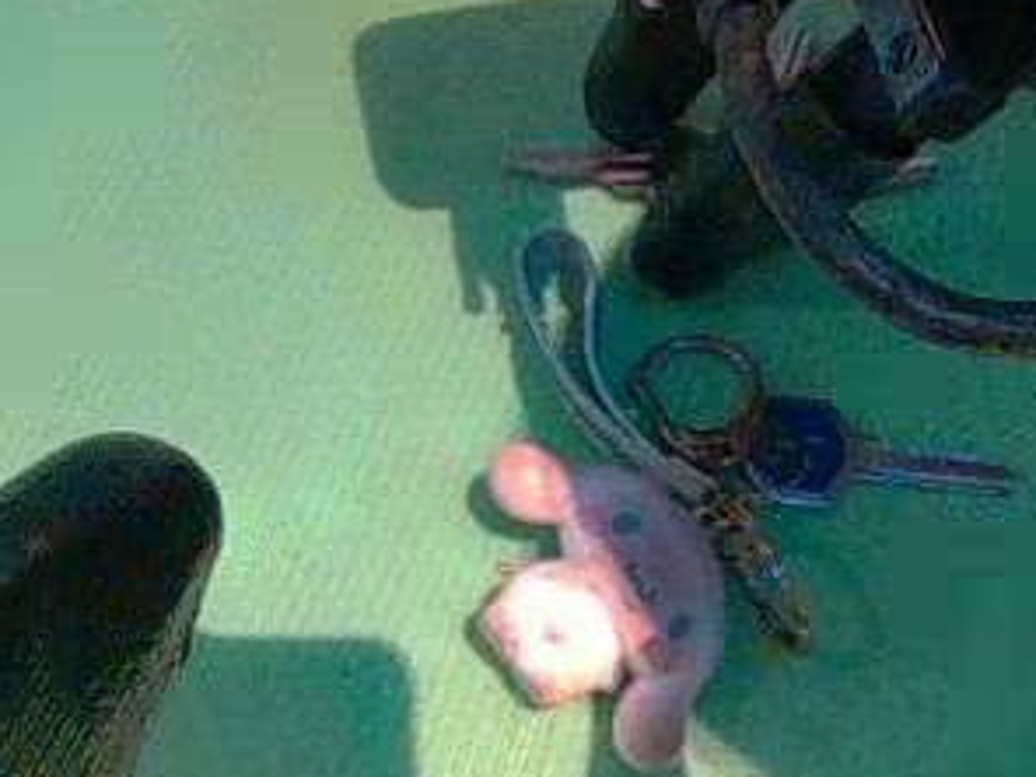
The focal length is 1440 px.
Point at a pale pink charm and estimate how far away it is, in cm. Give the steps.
Pixel: (628, 610)
Edge pixels: (568, 698), (630, 475)
Apparent size = sqrt((630 - 568)^2 + (698 - 475)^2) = 231 px
True size: about 3.6 cm
Depth = focal length * true size / apparent size = 1440 * 3.6 / 231 = 22.4 cm
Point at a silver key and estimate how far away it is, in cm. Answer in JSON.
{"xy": [806, 460], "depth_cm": 23.4}
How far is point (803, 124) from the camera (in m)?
0.21
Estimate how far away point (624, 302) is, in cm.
25.3
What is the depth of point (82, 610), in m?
0.08
